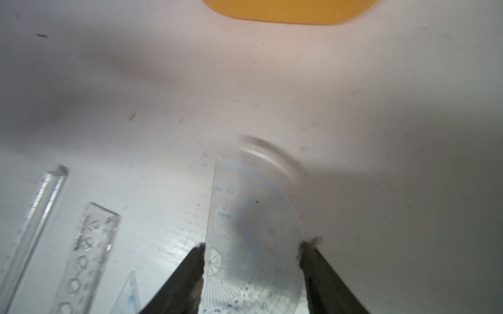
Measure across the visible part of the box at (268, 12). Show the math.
Physical size ~ 10.6 cm
Endpoints: (217, 12), (363, 12)
Apparent size = 363 - 217 = 146 px
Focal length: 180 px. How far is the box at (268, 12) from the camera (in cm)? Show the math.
Depth = focal length * physical size / apparent size = 180 * 10.6 / 146 = 13.1 cm
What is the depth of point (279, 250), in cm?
11.9
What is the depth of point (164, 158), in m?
0.134
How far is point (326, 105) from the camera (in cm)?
12.4
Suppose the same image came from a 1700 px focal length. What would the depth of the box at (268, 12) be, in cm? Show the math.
Depth = focal length * physical size / apparent size = 1700 * 10.6 / 146 = 123.4 cm
